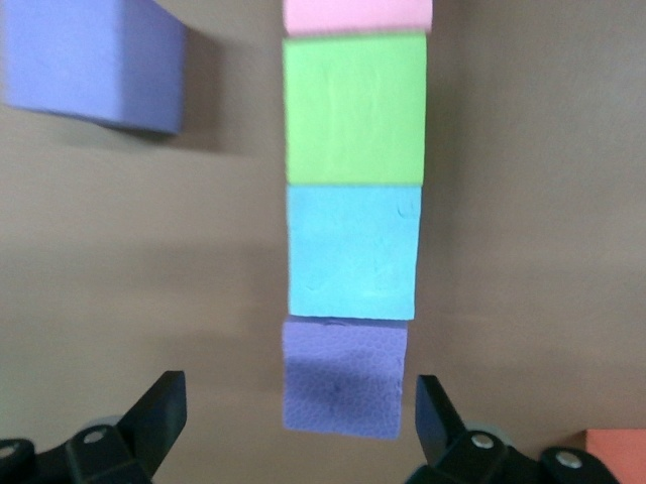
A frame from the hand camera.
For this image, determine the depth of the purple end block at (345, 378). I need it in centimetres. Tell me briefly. Roughly 18.3 cm.
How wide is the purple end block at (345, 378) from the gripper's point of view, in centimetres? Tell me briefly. Just about 5.6 cm.
